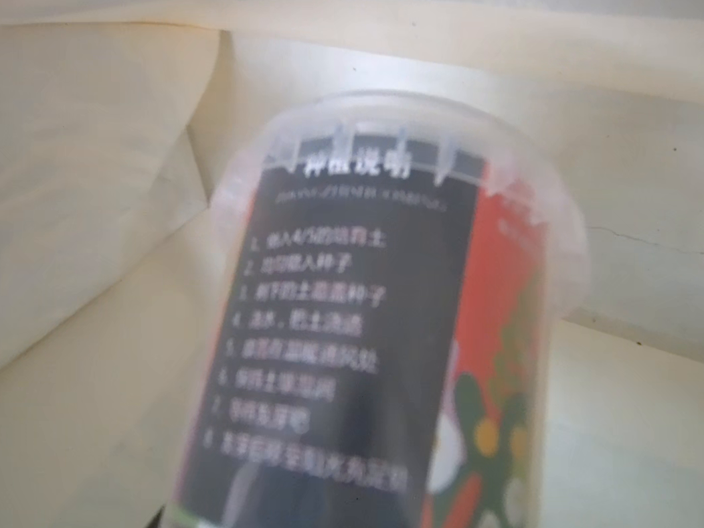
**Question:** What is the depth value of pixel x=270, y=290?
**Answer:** The camera is 62mm from pixel x=270, y=290.

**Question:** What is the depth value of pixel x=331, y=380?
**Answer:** The camera is 55mm from pixel x=331, y=380.

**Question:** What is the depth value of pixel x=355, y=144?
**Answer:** The camera is 65mm from pixel x=355, y=144.

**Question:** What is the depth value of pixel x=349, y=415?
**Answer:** The camera is 53mm from pixel x=349, y=415.

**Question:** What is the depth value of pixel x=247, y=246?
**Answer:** The camera is 69mm from pixel x=247, y=246.

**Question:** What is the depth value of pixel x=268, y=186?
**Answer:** The camera is 71mm from pixel x=268, y=186.

